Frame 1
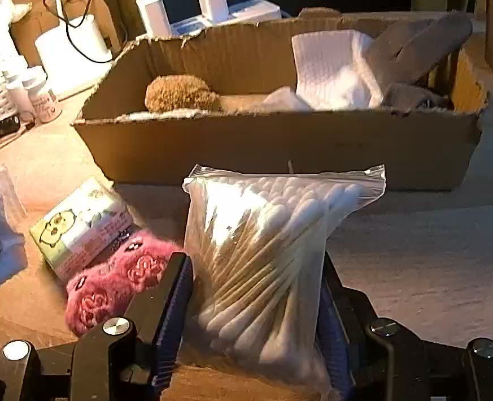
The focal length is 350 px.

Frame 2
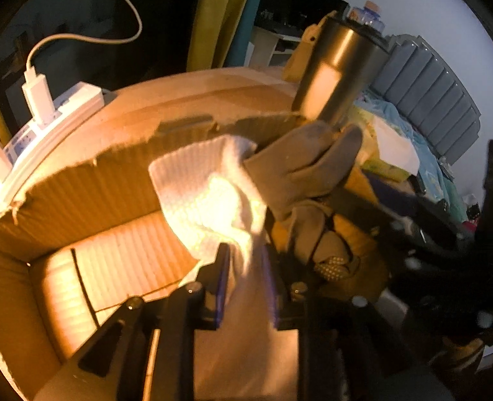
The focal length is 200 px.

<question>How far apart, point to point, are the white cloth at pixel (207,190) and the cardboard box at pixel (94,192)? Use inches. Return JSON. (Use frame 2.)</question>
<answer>{"value_in": 3.0}</answer>
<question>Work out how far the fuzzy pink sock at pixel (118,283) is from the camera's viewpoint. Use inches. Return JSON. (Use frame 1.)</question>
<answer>{"value_in": 6.4}</answer>
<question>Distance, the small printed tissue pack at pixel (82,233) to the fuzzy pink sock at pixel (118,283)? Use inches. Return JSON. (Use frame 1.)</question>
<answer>{"value_in": 2.3}</answer>
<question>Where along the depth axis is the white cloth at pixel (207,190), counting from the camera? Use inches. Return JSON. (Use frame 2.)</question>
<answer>{"value_in": 5.3}</answer>
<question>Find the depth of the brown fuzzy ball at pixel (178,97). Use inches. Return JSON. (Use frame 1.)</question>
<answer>{"value_in": 9.5}</answer>
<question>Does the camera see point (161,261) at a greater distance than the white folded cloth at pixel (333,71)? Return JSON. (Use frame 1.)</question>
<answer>{"value": false}</answer>
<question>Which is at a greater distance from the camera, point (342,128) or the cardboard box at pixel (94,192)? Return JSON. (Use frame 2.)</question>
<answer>{"value": "point (342,128)"}</answer>
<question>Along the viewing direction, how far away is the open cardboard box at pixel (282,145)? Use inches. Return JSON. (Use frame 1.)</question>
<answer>{"value_in": 7.3}</answer>
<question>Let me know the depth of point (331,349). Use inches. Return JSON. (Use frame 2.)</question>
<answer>{"value_in": 1.7}</answer>
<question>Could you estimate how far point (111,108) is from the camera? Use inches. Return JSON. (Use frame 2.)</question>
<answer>{"value_in": 7.4}</answer>
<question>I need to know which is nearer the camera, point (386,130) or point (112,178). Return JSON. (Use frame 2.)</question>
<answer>{"value": "point (112,178)"}</answer>
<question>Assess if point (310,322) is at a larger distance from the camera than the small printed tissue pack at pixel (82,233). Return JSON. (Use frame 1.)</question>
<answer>{"value": false}</answer>
